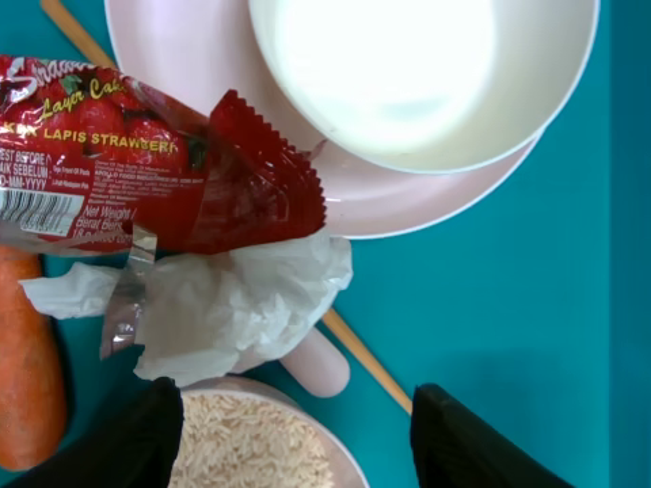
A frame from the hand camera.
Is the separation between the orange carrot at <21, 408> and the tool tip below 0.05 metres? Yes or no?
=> No.
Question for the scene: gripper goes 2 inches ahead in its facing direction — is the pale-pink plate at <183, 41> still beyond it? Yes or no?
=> Yes.
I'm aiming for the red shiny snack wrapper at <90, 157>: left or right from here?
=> Left.
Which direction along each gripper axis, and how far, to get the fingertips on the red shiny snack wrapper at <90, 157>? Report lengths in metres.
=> 0.075 metres left, then 0.031 metres up, then 0.085 metres forward.
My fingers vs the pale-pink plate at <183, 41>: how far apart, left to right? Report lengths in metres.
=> 0.045 metres left.
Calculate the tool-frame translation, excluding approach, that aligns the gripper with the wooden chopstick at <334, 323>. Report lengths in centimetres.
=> 1.7 centimetres right, then 4.4 centimetres down.
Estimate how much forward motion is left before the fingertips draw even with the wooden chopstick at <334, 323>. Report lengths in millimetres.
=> 89 millimetres.
